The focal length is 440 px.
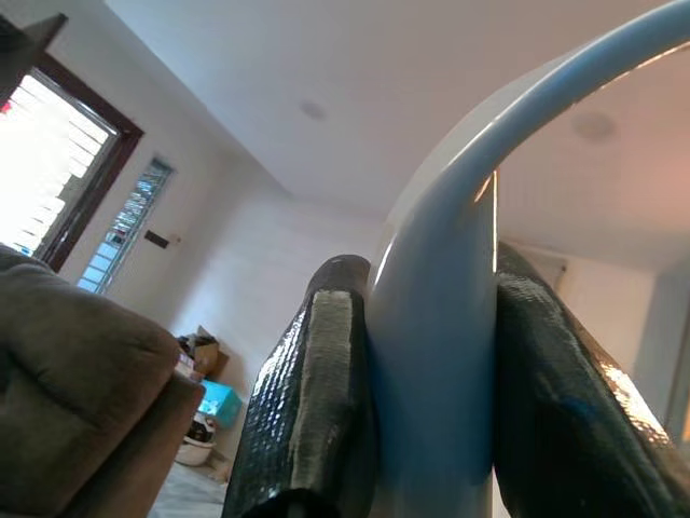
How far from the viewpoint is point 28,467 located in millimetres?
790

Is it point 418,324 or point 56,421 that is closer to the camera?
point 418,324

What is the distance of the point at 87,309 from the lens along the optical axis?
95.1 cm

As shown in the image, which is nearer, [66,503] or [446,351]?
[446,351]

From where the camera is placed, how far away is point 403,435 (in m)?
0.07

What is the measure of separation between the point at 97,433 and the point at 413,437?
954 mm

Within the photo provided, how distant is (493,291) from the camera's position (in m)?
0.07

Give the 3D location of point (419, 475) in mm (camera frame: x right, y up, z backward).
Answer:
(12, -35, -68)

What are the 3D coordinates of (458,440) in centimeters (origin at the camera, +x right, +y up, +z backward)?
(1.7, -2.9, -6.6)

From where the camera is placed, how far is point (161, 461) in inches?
36.14

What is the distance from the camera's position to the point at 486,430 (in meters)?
0.07

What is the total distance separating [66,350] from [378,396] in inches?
40.15

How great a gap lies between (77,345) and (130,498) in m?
0.33

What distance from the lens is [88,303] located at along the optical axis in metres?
0.97

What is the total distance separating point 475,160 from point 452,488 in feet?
0.17

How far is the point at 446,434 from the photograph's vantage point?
6.6 cm

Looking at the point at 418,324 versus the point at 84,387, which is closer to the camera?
the point at 418,324

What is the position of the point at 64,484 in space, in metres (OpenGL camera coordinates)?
(-0.520, -0.432, -0.807)

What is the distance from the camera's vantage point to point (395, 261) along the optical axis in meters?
0.06

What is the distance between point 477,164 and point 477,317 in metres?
0.02
